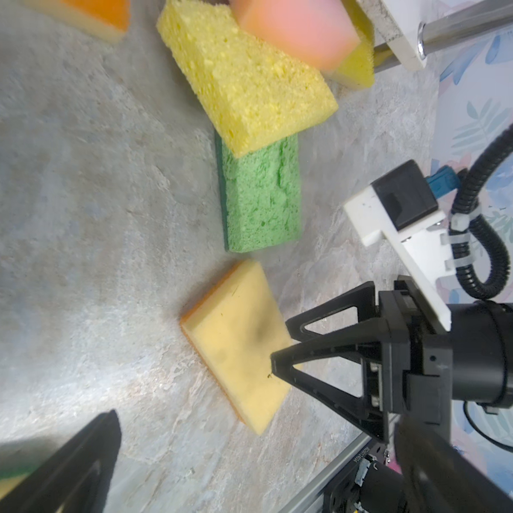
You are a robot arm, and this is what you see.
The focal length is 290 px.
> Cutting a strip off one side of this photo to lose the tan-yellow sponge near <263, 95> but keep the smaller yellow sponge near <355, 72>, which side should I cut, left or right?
Left
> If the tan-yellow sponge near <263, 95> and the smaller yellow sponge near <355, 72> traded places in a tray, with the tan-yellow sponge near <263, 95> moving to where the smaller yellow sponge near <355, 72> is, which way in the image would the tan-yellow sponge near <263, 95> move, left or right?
Right
